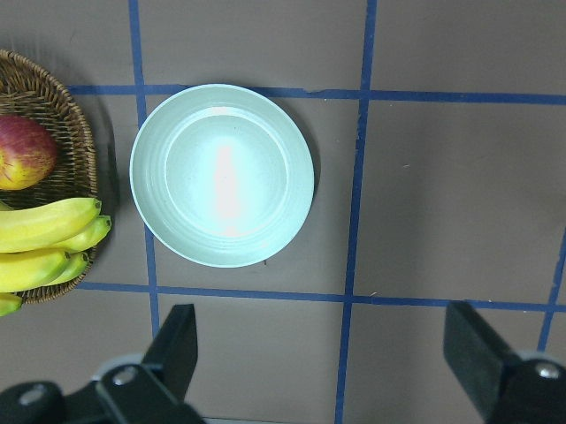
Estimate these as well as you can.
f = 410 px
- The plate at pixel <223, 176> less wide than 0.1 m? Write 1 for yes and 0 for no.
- 0
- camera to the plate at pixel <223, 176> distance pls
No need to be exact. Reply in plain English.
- The plate at pixel <223, 176> sits 46 cm from the camera.
